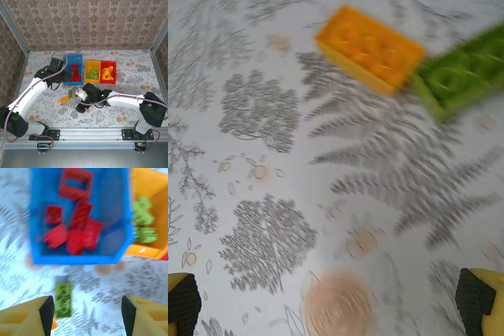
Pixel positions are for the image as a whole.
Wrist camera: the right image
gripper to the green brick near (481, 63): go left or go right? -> Right.
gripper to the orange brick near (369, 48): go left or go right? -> Right.
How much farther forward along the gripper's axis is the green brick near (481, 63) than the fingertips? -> 4.3 inches.
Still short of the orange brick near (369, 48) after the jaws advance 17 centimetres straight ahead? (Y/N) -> N.
